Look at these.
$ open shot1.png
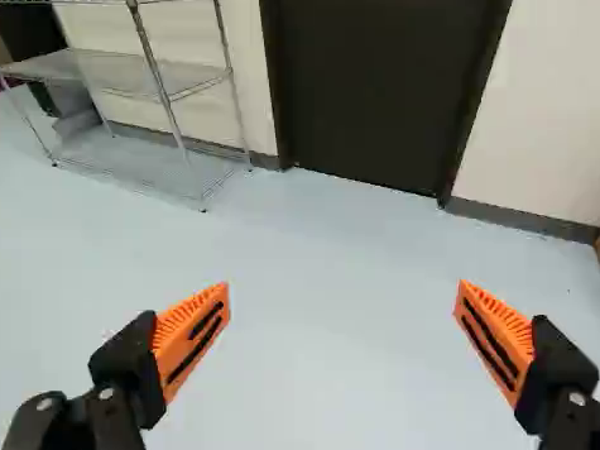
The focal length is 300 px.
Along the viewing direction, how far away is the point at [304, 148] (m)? Depth: 1.73 m.
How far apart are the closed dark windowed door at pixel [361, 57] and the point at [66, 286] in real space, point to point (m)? Close to 1.52 m.
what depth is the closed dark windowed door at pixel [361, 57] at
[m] 1.28 m or so.
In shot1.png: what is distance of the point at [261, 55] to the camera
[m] Somewhere near 1.41 m.
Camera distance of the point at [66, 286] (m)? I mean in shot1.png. 1.28 m.
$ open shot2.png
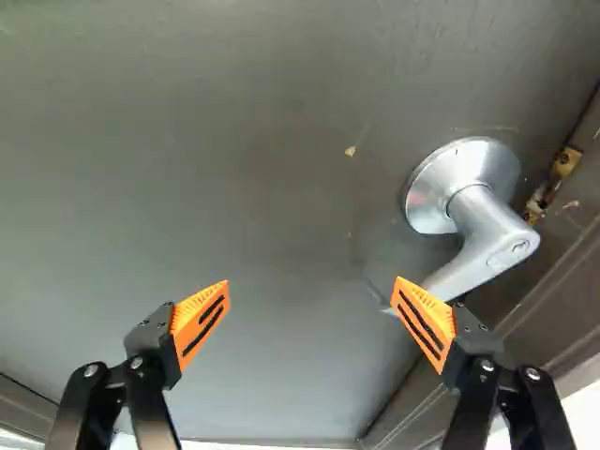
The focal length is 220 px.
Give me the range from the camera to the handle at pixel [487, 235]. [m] Maybe 0.13 m.
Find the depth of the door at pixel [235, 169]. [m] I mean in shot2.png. 0.16 m or so.
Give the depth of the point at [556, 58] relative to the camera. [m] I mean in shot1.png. 0.92 m or so.
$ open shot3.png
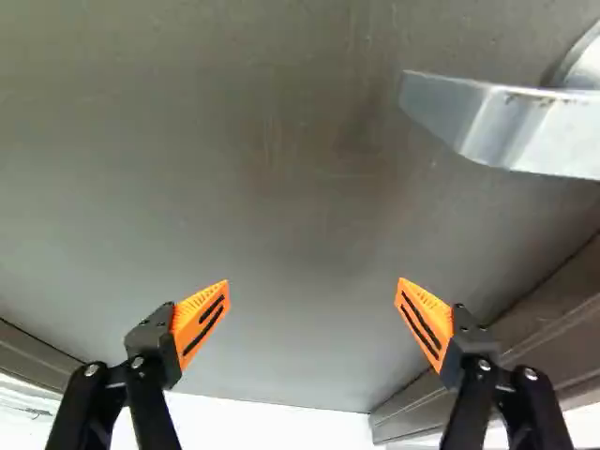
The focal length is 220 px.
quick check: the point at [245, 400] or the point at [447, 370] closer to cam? The point at [447, 370], by the look of it.
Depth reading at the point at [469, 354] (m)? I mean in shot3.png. It's roughly 0.11 m from the lens.
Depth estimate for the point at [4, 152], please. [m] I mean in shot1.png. Around 2.12 m.
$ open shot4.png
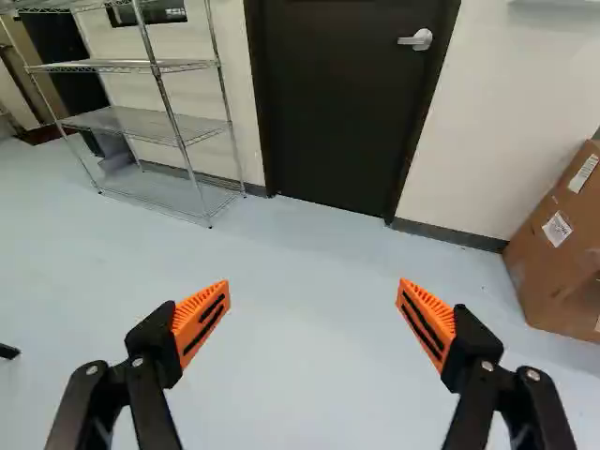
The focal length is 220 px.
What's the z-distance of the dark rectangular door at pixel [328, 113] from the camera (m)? It's about 1.31 m away.
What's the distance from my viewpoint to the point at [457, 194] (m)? Looks like 1.24 m.
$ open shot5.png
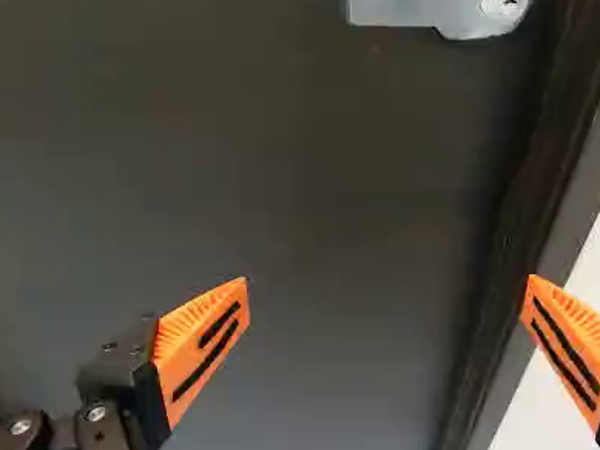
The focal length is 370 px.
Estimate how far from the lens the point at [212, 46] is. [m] Around 0.33 m.
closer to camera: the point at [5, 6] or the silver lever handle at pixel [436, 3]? the silver lever handle at pixel [436, 3]
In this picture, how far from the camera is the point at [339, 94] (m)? Looks like 0.34 m.
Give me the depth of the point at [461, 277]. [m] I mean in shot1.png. Estimated at 1.15 m.
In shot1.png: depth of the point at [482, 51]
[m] The camera is 1.04 m from the point at [482, 51].
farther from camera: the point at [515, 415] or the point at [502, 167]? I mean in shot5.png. The point at [515, 415] is more distant.
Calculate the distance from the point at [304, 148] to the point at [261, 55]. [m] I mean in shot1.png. Around 0.51 m.
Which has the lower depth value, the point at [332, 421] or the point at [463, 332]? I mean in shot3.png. The point at [463, 332].
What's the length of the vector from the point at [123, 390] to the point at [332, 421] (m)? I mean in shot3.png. Estimated: 0.92 m.
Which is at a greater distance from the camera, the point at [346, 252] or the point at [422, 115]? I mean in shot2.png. That would be the point at [346, 252].
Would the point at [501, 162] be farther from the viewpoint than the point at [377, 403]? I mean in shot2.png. no
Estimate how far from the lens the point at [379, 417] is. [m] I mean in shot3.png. It's roughly 0.67 m from the lens.
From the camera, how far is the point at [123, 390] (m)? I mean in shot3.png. That's 0.10 m.
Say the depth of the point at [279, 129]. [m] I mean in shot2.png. It's 0.15 m away.
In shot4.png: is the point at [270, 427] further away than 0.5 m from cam yes
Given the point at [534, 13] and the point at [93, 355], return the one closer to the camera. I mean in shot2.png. The point at [534, 13], by the look of it.
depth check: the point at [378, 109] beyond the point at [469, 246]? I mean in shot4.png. no
